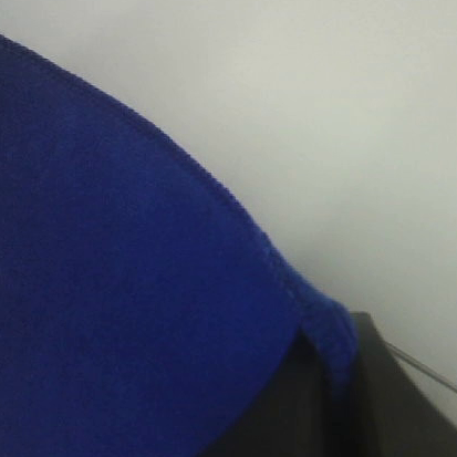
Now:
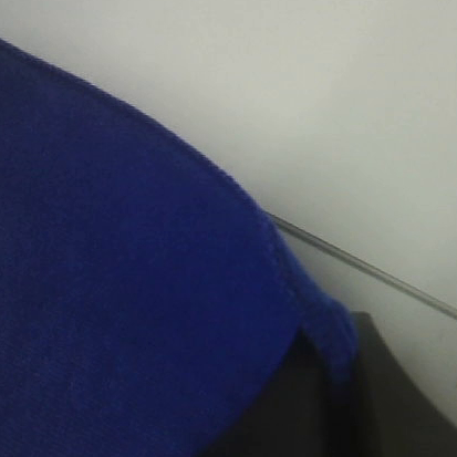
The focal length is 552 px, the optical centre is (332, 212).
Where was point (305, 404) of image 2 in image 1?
on the gripper
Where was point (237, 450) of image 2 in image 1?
on the gripper
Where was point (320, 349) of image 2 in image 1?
on the gripper
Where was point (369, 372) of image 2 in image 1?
on the gripper
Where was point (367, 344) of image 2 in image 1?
on the gripper
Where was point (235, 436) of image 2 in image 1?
on the gripper
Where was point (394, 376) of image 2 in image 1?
on the gripper
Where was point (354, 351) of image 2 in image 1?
on the gripper
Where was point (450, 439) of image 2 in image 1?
on the gripper
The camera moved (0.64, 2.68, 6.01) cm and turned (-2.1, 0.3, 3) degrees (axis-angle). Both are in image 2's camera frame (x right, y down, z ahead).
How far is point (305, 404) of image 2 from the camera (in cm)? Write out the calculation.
In image 1: it moves with the camera, so can't triangulate
Estimated depth: about 8.2 cm
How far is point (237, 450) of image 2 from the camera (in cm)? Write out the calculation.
In image 1: it moves with the camera, so can't triangulate
Estimated depth: about 7.0 cm
